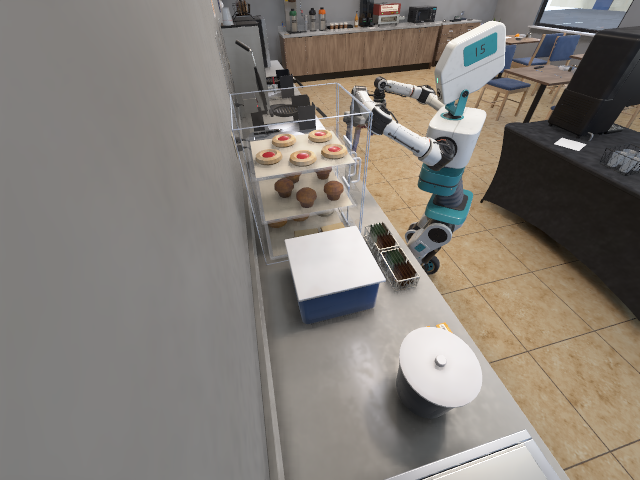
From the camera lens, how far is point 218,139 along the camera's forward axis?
2.668ft

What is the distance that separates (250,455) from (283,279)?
0.64 metres

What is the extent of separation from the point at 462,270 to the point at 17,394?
2461 mm

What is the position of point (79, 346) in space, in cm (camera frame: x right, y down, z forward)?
(-12.1, 5.4, 13.8)

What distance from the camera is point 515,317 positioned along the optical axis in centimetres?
189.1

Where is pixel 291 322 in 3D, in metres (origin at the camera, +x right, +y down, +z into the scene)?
(-0.095, 0.276, 0.911)

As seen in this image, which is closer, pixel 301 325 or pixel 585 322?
pixel 301 325

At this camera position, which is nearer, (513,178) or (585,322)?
(585,322)

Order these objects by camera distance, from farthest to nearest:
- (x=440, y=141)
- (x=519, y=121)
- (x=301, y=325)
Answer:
1. (x=519, y=121)
2. (x=440, y=141)
3. (x=301, y=325)

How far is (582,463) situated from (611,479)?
110 mm

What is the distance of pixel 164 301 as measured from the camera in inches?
9.55

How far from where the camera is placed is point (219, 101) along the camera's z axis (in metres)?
1.06

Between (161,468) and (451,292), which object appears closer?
(161,468)

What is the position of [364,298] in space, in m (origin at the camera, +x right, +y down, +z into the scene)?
(0.143, 0.188, 0.879)

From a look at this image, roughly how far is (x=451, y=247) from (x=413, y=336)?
1.95 meters

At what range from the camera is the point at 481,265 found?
7.336ft

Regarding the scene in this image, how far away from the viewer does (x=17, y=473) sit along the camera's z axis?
98mm

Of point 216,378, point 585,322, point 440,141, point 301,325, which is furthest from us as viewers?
point 585,322

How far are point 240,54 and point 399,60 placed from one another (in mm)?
5957

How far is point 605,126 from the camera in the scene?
6.954 ft

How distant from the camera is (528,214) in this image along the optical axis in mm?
2373

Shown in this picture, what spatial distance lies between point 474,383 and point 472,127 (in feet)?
3.32

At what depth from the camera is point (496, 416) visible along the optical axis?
2.297 feet
